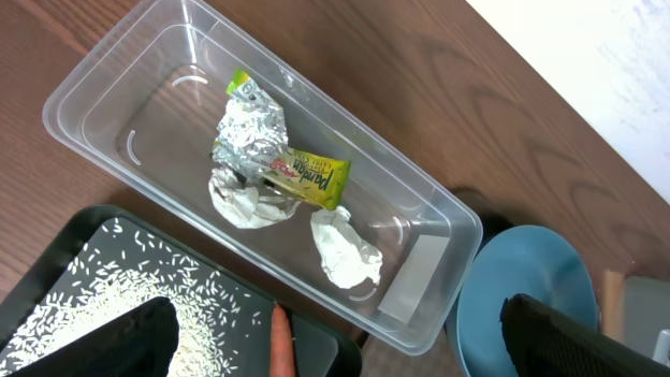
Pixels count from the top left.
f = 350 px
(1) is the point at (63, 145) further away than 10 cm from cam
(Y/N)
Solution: Y
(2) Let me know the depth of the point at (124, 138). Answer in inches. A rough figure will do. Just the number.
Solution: 12
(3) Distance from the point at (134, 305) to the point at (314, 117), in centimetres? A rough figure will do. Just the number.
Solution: 22
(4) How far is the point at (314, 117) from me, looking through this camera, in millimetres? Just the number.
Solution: 303
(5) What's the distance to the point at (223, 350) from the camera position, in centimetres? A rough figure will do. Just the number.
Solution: 32
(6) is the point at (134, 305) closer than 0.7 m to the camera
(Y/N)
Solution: Y
